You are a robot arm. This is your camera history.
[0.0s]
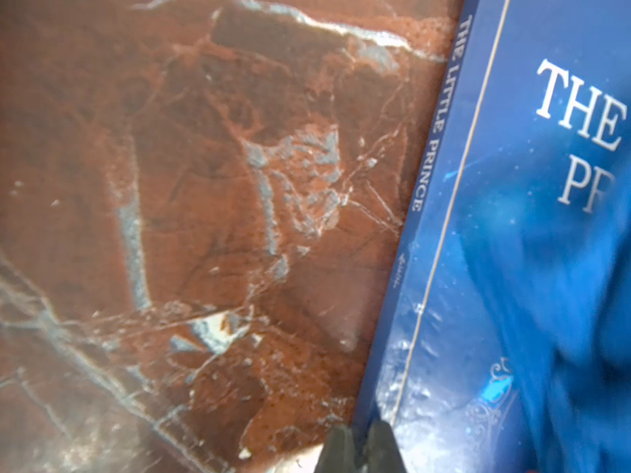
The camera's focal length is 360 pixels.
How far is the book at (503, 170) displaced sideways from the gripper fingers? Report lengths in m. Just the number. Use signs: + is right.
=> +0.042
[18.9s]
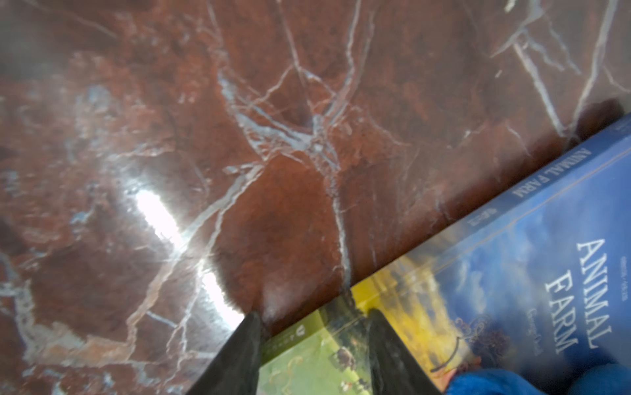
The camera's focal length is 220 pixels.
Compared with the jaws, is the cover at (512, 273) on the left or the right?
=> right
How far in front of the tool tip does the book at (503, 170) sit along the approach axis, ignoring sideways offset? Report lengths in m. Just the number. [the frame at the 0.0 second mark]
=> 0.040
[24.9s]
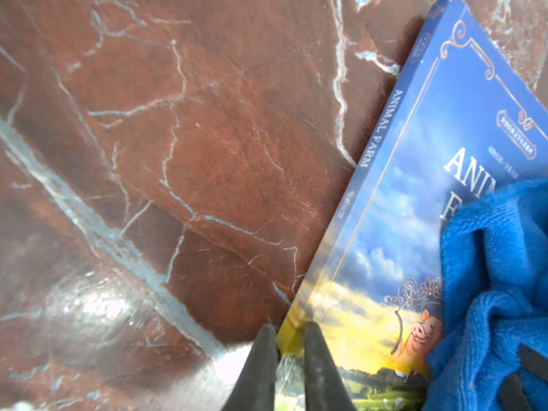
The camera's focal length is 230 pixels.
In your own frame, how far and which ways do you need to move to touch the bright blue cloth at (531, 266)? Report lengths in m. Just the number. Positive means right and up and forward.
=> +0.128, +0.005, +0.032
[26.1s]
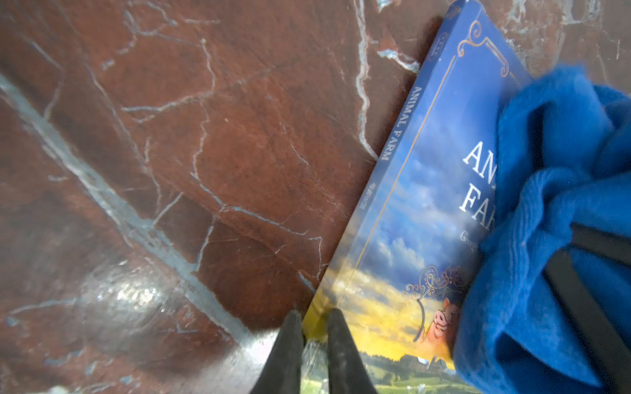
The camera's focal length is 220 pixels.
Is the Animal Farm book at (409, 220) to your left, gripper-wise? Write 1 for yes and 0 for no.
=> 0
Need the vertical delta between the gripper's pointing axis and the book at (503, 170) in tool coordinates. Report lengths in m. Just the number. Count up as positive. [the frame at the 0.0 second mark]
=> +0.057
